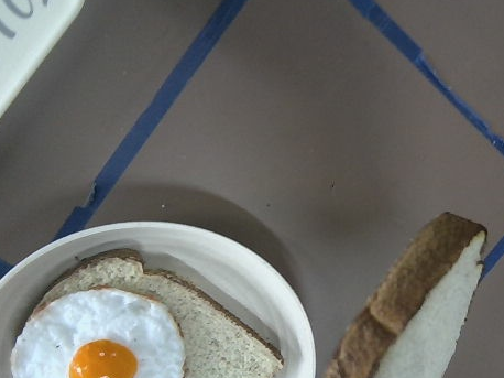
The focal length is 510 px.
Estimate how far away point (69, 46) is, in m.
0.26
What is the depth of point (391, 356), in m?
0.16
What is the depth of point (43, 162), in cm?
27.2
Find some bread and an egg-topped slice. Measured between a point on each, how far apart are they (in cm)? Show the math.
Bread: pixel (393, 354), depth: about 15.9 cm
Egg-topped slice: pixel (97, 358), depth: about 28.0 cm
Gap across the image: about 14.7 cm
Depth gap = 28.0 - 15.9 = 12.1 cm
Straight-line distance = sqrt(gap across the image^2 + depth gap^2) = sqrt(14.7^2 + 12.1^2) = 19.0 cm
